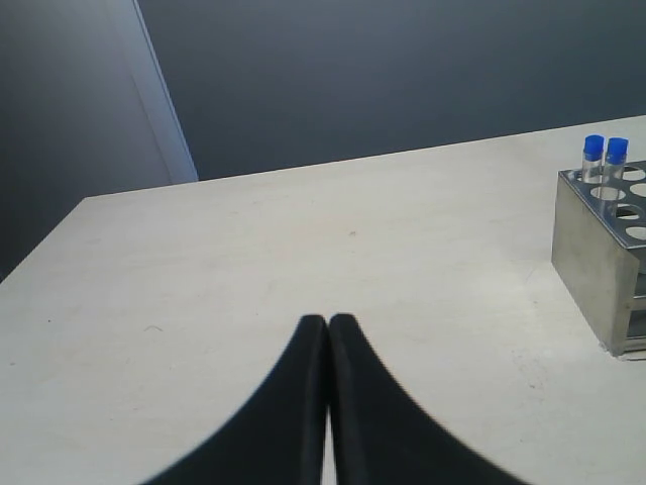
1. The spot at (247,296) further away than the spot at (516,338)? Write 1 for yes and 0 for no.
1
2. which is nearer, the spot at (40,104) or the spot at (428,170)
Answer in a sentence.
In the comparison between the spot at (40,104) and the spot at (428,170), the closer to the camera is the spot at (428,170).
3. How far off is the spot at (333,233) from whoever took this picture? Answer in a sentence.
The distance from the camera to the spot at (333,233) is 55.1 cm.
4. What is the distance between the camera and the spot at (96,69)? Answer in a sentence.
From the viewpoint of this photo, the spot at (96,69) is 95.5 cm away.
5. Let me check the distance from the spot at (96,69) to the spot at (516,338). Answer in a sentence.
As the crow flies, the spot at (96,69) to the spot at (516,338) is 89.9 cm.
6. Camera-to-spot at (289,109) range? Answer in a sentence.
From the lens, the spot at (289,109) is about 100.3 cm away.
